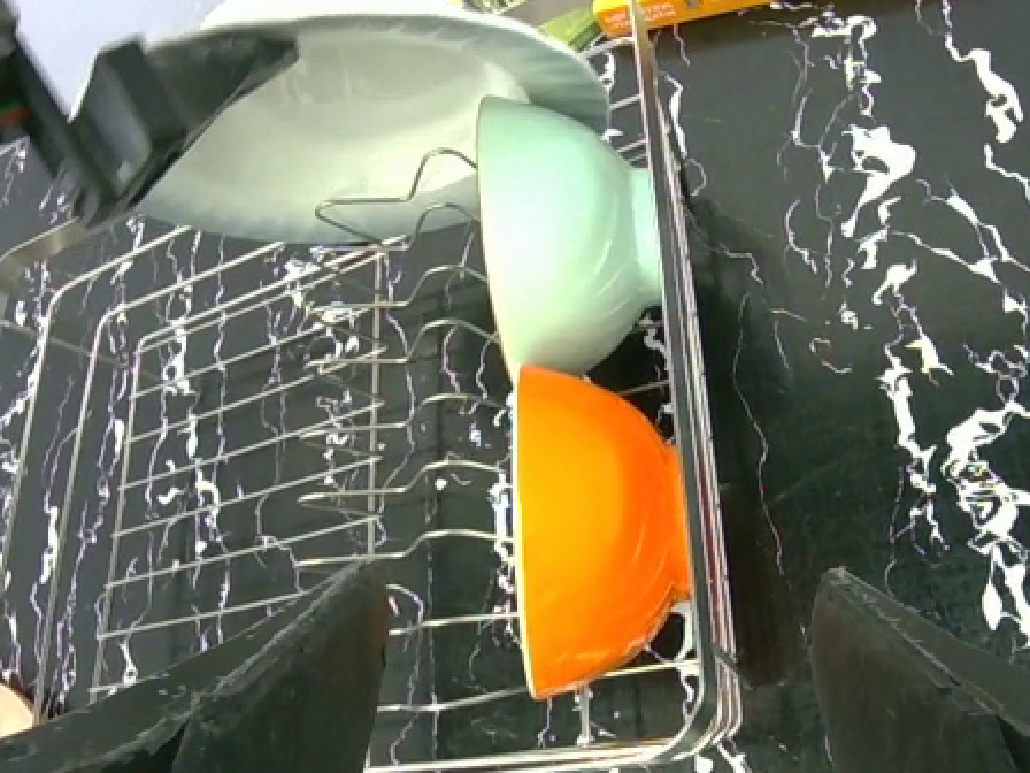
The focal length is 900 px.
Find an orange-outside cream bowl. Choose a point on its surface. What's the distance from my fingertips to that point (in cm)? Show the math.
Where the fingertips would meet: at (589, 592), depth ≈ 14.9 cm
Orange-outside cream bowl: at (598, 486), depth ≈ 28.2 cm
Forward = object depth − fingertip depth = 28.2 − 14.9 = 13.3 cm
Right of the fingertips ≈ 0.1 cm
Down from the fingertips ≈ -1.6 cm
Distance = √(forward² + right² + down²) = √(13.3² + 0.1² + (-1.6)²) = 13.4 cm
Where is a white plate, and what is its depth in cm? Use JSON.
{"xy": [394, 72], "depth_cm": 35.4}
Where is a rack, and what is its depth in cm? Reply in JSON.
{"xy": [286, 412], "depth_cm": 52.4}
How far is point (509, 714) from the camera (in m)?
0.401
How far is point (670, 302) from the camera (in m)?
0.321
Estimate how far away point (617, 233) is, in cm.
32.8
